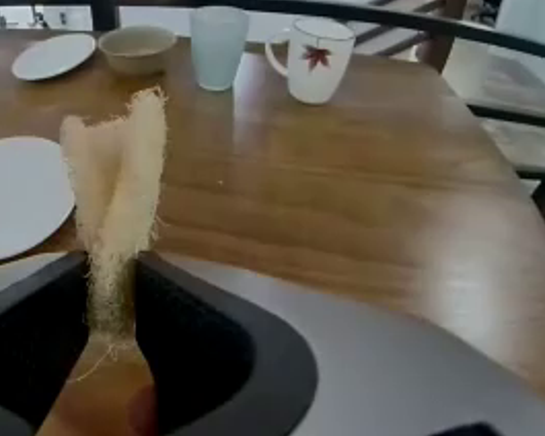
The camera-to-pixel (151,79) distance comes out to 383 mm.
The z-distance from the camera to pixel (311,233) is 288 mm.
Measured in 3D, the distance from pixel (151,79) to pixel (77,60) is 131 mm.
